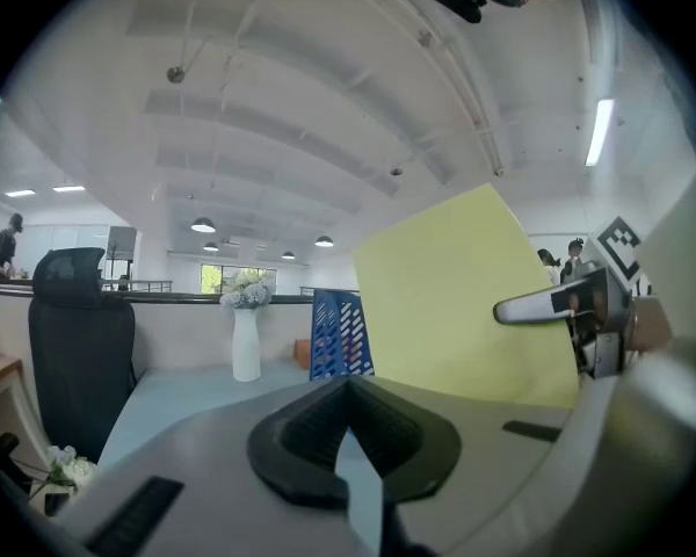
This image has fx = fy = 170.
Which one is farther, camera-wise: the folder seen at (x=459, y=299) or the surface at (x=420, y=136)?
the surface at (x=420, y=136)
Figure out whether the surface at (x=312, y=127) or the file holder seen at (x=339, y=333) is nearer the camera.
the file holder seen at (x=339, y=333)
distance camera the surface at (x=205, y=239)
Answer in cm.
481.6cm
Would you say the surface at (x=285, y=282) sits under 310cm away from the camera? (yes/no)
no
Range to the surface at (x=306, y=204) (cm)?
454.7cm
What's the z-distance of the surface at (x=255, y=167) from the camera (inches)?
124.8in
